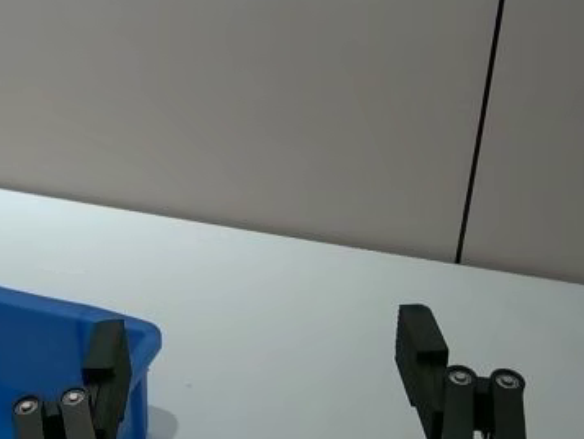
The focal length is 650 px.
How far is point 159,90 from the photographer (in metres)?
0.588

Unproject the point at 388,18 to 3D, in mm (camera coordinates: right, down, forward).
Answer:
(77, -161, 513)

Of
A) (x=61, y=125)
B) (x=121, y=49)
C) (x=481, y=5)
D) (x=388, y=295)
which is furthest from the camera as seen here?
(x=61, y=125)

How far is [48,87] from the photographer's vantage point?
61.1 cm

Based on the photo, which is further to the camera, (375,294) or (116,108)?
(116,108)

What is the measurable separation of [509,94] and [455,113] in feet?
0.144

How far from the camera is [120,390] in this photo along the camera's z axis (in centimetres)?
15.2

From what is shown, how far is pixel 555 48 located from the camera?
1.617ft

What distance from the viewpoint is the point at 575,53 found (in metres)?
0.491

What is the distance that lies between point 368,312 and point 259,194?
0.162 meters

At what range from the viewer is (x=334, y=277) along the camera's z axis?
55.7 cm

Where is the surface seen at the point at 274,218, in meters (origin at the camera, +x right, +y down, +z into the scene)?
(-0.018, -0.002, 0.620)

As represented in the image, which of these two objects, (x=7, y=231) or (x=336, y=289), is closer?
(x=336, y=289)

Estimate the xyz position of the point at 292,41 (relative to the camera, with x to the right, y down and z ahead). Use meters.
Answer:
(0.000, -0.151, 0.539)

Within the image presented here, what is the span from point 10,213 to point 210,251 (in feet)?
0.679

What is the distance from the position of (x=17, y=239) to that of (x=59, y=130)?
0.122m

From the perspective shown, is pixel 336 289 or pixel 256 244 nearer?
pixel 336 289

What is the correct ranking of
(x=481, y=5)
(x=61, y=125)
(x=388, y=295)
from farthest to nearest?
(x=61, y=125) > (x=388, y=295) > (x=481, y=5)

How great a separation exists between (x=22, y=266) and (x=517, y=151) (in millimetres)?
427

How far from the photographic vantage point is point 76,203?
641mm

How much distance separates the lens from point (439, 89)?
0.529 metres

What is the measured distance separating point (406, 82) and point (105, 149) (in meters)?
0.300

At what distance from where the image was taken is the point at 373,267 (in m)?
0.573
